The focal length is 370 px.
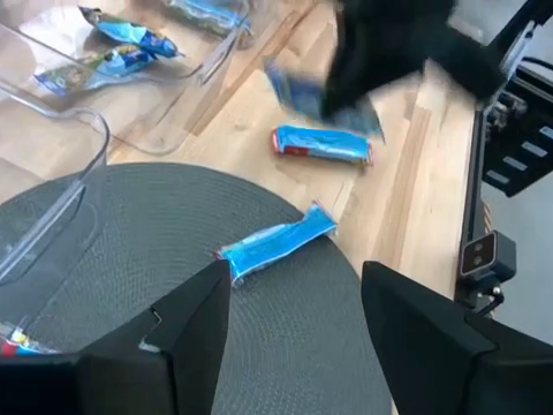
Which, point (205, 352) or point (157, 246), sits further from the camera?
point (157, 246)

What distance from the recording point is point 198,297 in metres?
0.078

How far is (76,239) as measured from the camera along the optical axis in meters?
0.300

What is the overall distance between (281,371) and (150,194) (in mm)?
194

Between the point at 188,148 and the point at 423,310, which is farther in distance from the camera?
the point at 188,148

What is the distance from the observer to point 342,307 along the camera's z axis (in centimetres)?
34.1

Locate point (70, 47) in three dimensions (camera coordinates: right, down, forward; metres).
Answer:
(-0.234, -0.181, 0.413)

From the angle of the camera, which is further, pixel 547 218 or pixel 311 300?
pixel 547 218

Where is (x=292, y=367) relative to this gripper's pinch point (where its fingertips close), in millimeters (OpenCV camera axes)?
(6, 108, 189)

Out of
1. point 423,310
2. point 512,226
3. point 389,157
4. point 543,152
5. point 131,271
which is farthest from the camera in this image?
point 512,226

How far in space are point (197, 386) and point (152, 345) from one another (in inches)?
0.75

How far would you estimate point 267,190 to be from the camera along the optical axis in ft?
1.275

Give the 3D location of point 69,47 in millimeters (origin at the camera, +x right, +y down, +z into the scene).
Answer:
(-235, -181, 412)

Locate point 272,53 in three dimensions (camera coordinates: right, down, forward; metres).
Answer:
(-0.006, -0.216, 0.525)

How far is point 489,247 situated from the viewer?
0.385 m

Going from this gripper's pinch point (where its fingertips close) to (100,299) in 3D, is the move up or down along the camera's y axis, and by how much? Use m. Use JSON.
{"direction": "down", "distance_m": 0.051}

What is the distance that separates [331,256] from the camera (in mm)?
367

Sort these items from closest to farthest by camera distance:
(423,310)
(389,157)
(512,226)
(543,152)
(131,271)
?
(423,310) < (131,271) < (389,157) < (543,152) < (512,226)

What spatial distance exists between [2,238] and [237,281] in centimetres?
19.1

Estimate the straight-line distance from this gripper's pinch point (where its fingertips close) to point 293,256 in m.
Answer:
0.246

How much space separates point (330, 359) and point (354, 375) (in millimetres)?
24

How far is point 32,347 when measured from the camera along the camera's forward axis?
0.251m

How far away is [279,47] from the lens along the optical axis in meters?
0.536

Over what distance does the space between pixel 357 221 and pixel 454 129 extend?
27.1cm

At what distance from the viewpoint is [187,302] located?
7.6 centimetres

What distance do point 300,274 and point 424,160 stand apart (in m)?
0.264

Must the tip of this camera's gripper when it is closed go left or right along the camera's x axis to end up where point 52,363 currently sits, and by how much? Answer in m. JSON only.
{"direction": "left", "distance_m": 0.027}
